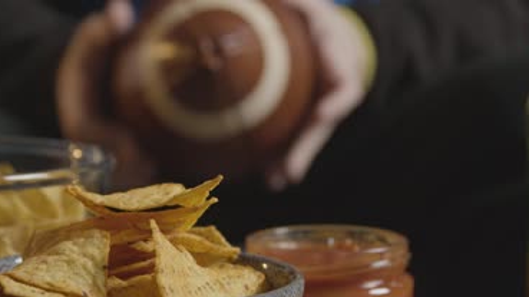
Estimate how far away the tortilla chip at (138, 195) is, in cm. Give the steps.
Endpoints: (66, 190), (222, 181)
True span ≈ 5.8 cm
Span in the image = sqrt((222 - 66)^2 + (190 - 181)^2) = 156 px
Focal length ≈ 1500 px
Distance = focal length * true span / span in the image = 1500 * 5.8 / 156 = 55.8 cm
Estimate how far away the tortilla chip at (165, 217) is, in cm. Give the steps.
Endpoints: (97, 217), (213, 204)
True span ≈ 4.4 cm
Span in the image = sqrt((213 - 97)^2 + (217 - 204)^2) = 117 px
Distance = focal length * true span / span in the image = 1500 * 4.4 / 117 = 56.4 cm
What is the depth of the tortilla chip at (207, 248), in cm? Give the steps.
Endpoints: (167, 236), (236, 259)
True span ≈ 2.8 cm
Span in the image = sqrt((236 - 167)^2 + (259 - 236)^2) = 73 px
Distance = focal length * true span / span in the image = 1500 * 2.8 / 73 = 57.5 cm
